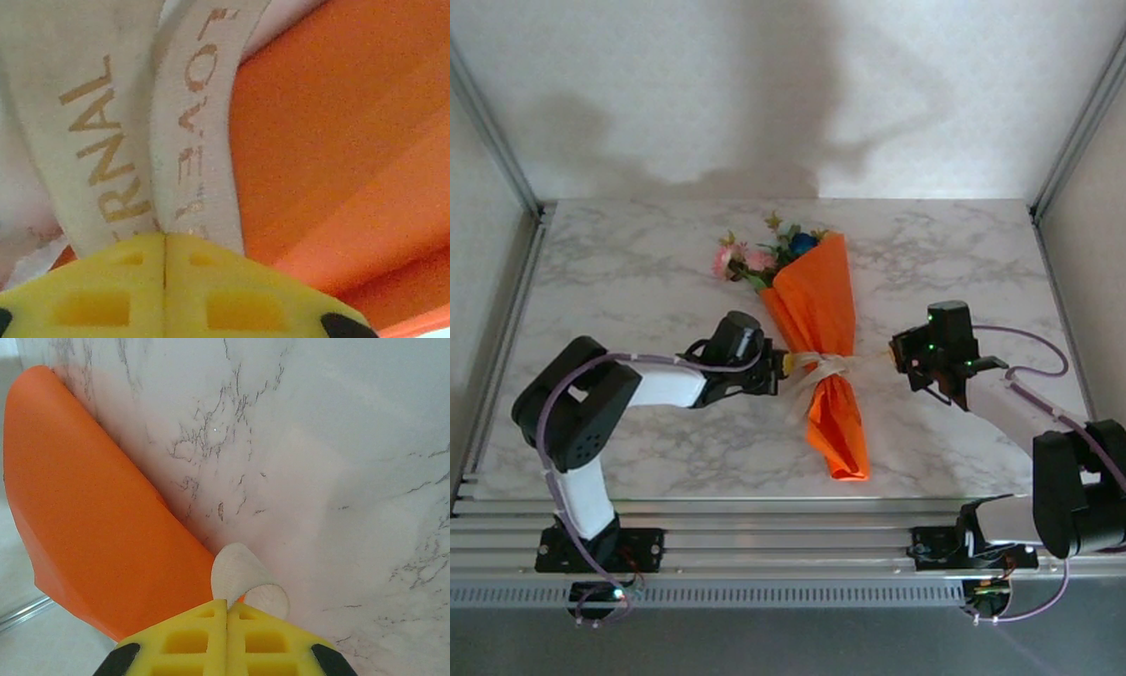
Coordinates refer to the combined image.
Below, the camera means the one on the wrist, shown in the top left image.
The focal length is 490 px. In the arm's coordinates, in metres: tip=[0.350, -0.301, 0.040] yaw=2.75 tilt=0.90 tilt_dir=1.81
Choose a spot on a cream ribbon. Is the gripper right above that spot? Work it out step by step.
Cream ribbon: pixel (194, 123)
Where the gripper would land: (92, 154)
Offset right in the image ≈ 0.018 m
Offset up in the image ≈ 0.017 m
Image right, in the arm's axes = (cos(yaw), sin(yaw)) = (cos(2.75), sin(2.75)) = (-0.924, 0.382)
Image up, in the arm's axes = (-sin(yaw), cos(yaw)) = (-0.382, -0.924)
Move = offset right * image right + offset up * image up = 0.018 * (-0.924, 0.382) + 0.017 * (-0.382, -0.924) = (-0.023, -0.009) m
New position = tip + move = (0.350, -0.301) + (-0.023, -0.009) = (0.327, -0.310) m
Length of the move = sqrt((-0.023)^2 + (-0.009)^2) = 0.025 m
Lined up (within 0.02 m)? 0.025 >= 0.02, so no
